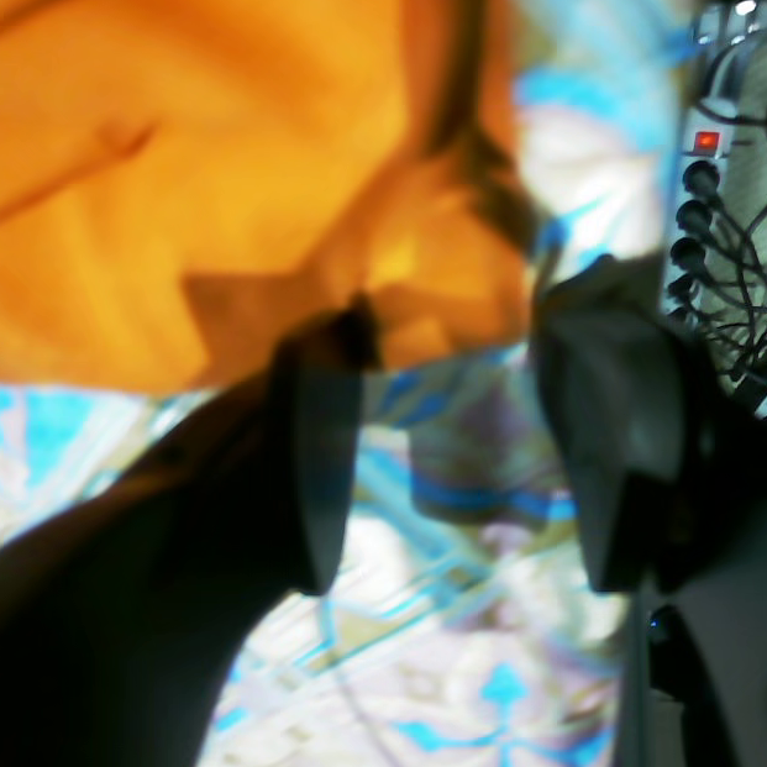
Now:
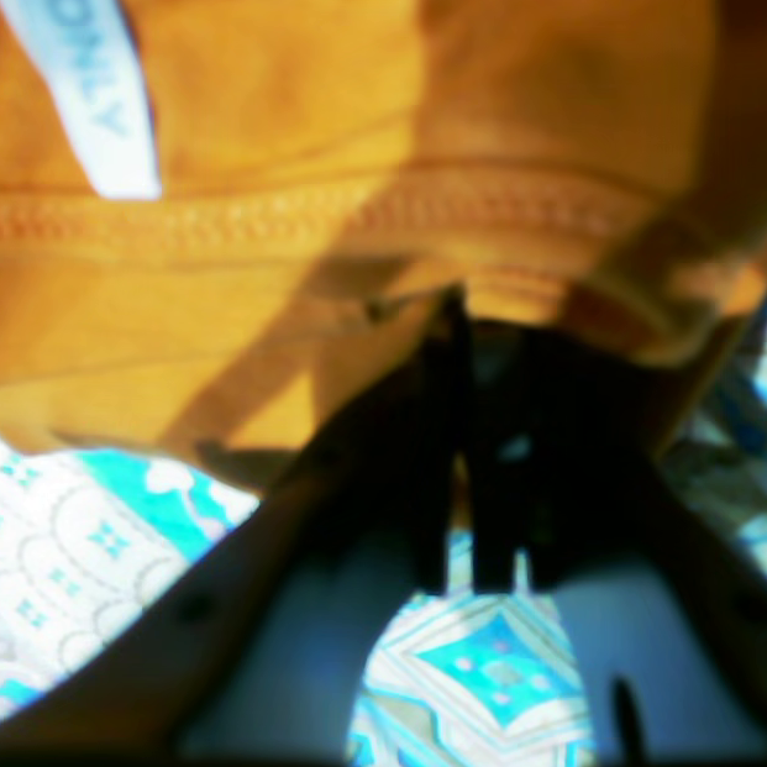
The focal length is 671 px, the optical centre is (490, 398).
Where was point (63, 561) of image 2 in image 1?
out of view
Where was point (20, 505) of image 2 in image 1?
out of view
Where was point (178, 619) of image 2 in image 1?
on the gripper
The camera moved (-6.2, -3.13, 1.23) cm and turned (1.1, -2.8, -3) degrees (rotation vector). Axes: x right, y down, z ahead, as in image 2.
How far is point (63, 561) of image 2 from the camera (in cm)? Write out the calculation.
Same point in image 1: out of view, so can't triangulate
Depth ≈ 19.0 cm
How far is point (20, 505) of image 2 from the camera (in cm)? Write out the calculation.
Same point in image 1: out of view, so can't triangulate
Depth ≈ 18.2 cm
